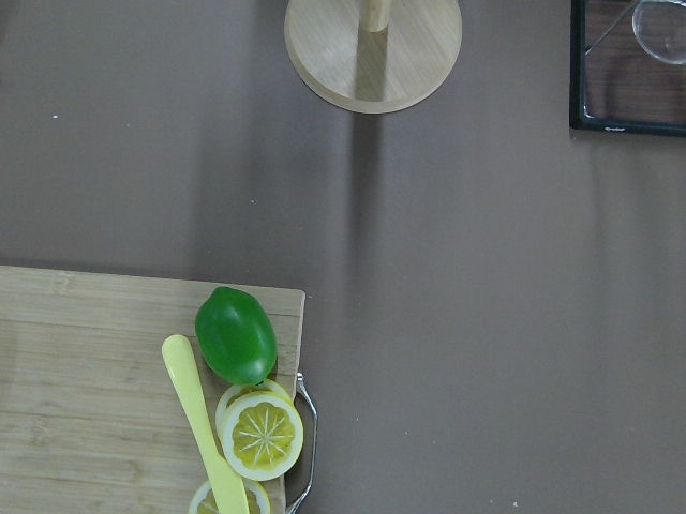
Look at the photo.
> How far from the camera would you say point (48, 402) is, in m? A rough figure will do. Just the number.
0.37
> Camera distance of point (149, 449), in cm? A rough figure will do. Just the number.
37
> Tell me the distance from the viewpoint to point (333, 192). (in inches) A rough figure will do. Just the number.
16
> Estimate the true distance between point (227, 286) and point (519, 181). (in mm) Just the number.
252
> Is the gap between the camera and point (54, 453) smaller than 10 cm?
Nope.
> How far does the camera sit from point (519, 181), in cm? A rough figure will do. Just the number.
41
